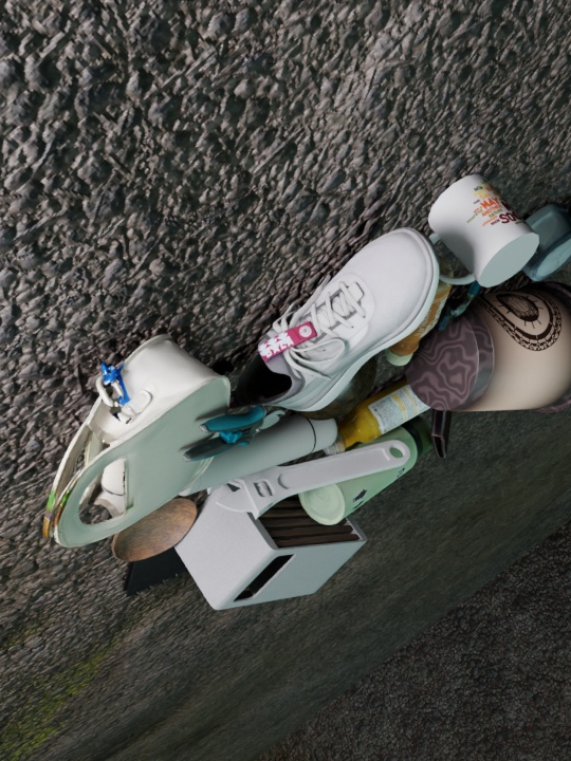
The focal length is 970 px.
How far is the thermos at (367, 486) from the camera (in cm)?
132.4
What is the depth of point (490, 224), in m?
0.96
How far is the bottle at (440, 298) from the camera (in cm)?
109.3
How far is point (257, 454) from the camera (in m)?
1.12
